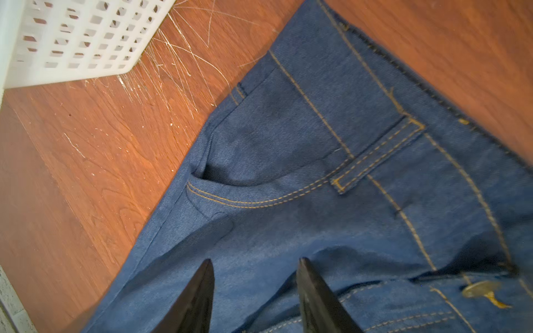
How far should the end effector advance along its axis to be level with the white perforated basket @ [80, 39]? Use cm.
9.3
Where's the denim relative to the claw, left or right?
right
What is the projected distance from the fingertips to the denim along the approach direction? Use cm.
5.7
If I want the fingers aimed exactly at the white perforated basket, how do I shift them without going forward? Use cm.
12.3 to the left and 10.1 up
